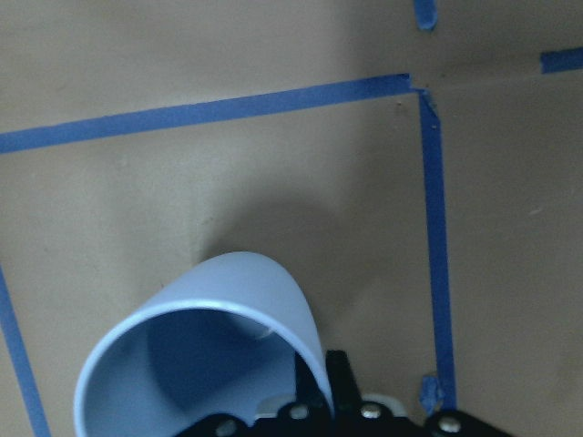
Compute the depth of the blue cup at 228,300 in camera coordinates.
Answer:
15 centimetres
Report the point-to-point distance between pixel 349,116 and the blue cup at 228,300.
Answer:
11 centimetres
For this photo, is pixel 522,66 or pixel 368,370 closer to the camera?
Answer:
pixel 522,66
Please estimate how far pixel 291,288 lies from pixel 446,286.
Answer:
9 centimetres
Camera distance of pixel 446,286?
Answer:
23 centimetres
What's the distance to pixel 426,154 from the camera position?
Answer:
21 centimetres
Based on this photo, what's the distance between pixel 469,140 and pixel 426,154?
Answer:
2 centimetres
